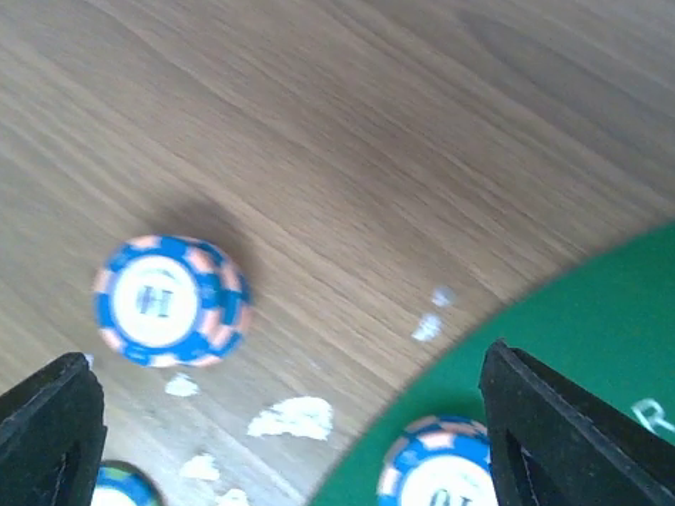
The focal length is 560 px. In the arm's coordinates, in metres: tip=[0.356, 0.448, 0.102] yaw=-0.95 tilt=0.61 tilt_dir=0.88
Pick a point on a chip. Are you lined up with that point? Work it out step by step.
Chip: pixel (435, 486)
Going straight down, the gripper lands at: (341, 325)
Error right in the picture ≈ 0.027 m
Error up in the picture ≈ -0.044 m
Picture right, in the arm's axes = (cos(yaw), sin(yaw)) = (cos(-0.95), sin(-0.95)) = (0.582, -0.813)
Picture up, in the arm's axes = (-sin(yaw), cos(yaw)) = (0.813, 0.582)
Move = error right × picture right + error up × picture up = 0.027 × (0.582, -0.813) + (-0.044) × (0.813, 0.582) = (-0.020, -0.048) m
Target = tip + move = (0.356, 0.448) + (-0.020, -0.048) = (0.336, 0.400) m
Length of the move = √((-0.020)² + (-0.048)²) = 0.052 m
Lined up (within 0.02 m)? 0.052 ≥ 0.02, so no
